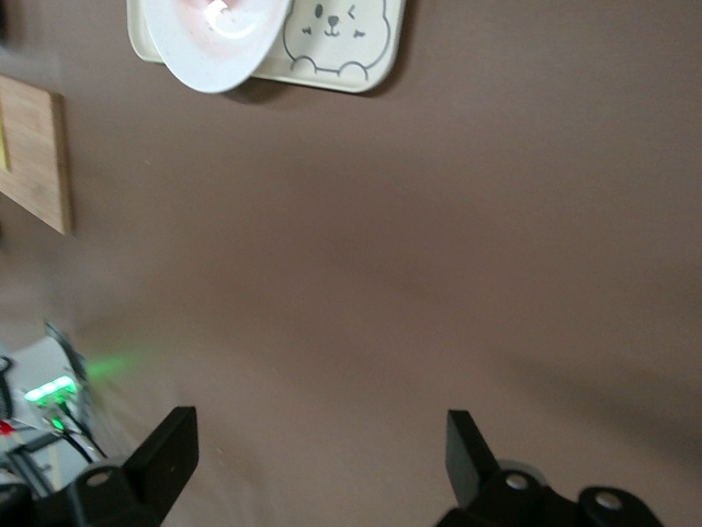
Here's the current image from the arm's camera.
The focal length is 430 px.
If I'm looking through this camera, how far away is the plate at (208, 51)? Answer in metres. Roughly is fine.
roughly 0.43 metres
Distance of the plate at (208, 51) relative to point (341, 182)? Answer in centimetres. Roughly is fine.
roughly 20 centimetres
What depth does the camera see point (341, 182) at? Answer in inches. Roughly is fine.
roughly 15 inches
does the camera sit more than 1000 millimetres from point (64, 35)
no
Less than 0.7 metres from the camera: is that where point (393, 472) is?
yes
